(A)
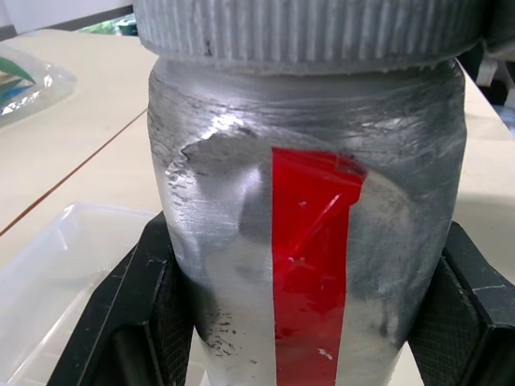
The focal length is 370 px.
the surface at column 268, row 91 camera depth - 5.3 cm
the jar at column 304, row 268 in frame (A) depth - 5.8 cm
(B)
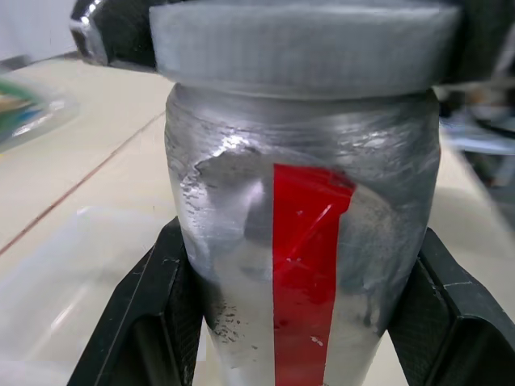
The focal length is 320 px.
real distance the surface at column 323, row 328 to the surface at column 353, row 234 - 2.3 cm
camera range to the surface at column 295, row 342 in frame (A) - 6.7 cm
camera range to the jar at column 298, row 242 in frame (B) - 5.6 cm
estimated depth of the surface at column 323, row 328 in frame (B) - 6.5 cm
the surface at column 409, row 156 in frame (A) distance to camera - 5.5 cm
